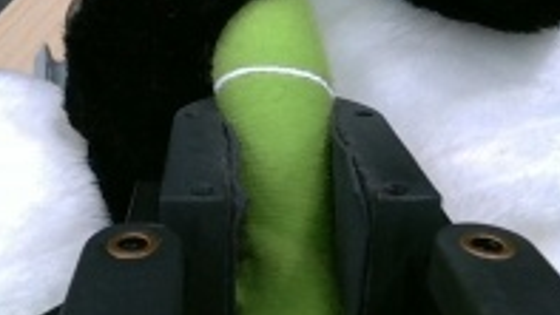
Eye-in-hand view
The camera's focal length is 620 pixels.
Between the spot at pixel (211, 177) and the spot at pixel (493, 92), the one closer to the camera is the spot at pixel (211, 177).
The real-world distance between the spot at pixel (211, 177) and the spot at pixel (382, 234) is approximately 0.02 metres.
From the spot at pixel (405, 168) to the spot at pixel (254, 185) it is 0.02 metres.
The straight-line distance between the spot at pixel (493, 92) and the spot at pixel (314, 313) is 0.06 metres.
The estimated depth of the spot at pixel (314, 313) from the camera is 0.09 metres.
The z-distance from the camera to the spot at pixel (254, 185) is 0.09 metres.
